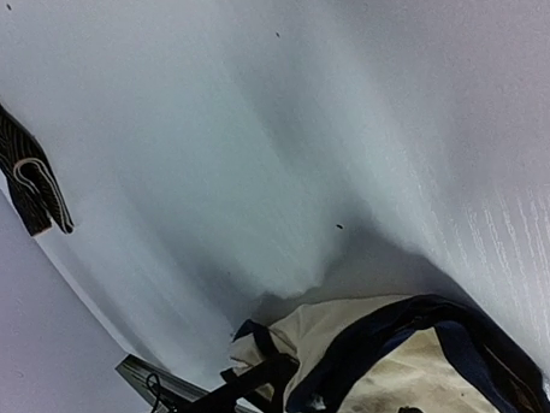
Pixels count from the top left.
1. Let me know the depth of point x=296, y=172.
~5.8 in
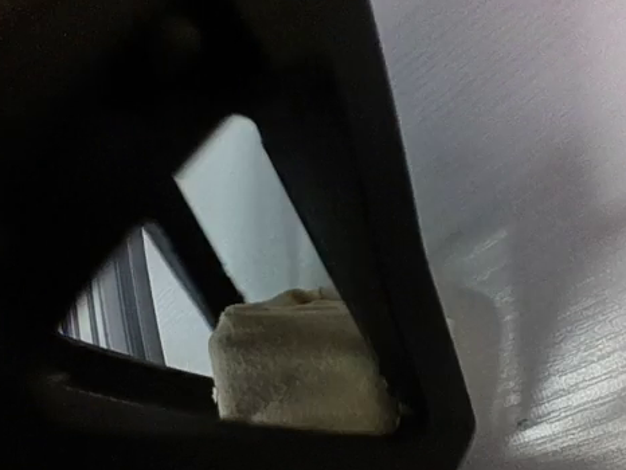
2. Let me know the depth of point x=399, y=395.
~2.4 in
